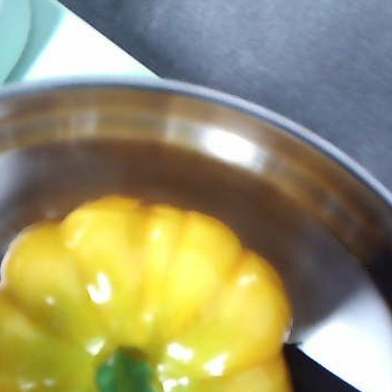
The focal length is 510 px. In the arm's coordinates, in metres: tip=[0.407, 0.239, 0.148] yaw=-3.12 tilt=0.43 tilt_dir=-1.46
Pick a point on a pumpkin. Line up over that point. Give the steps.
Pumpkin: at (132, 351)
Spot straight below the gripper: (135, 366)
Error right in the picture ≈ 0.000 m
Error up in the picture ≈ 0.007 m
Picture right, in the arm's axes = (cos(yaw), sin(yaw)) = (cos(-3.12), sin(-3.12)) = (-1.000, -0.022)
Picture up, in the arm's axes = (-sin(yaw), cos(yaw)) = (0.022, -1.000)
Move = error right * picture right + error up * picture up = 0.000 * (-1.000, -0.022) + 0.007 * (0.022, -1.000) = (0.000, -0.007) m
Target = tip + move = (0.407, 0.239) + (0.000, -0.007) = (0.407, 0.232) m
Distance to move = sqrt(0.000^2 + (-0.007)^2) = 0.007 m
Lined up already (within 0.02 m)? 0.007 < 0.02, so yes
